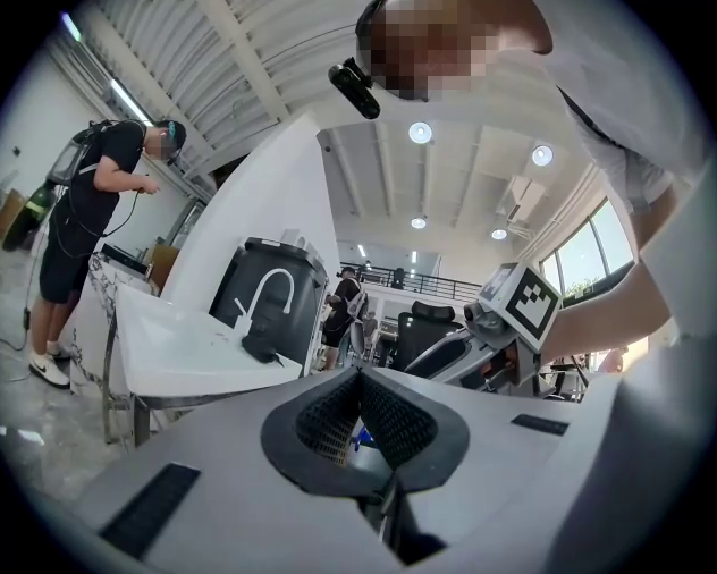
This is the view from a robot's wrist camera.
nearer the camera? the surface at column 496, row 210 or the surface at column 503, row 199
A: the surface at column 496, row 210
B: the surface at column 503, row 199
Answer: B
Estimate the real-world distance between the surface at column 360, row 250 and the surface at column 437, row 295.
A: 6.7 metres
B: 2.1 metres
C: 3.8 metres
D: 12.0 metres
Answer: C
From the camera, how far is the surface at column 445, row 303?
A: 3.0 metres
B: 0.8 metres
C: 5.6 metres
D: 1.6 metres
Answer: C
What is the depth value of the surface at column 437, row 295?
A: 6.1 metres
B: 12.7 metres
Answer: A
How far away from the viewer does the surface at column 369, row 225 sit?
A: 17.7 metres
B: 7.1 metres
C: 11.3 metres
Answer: B
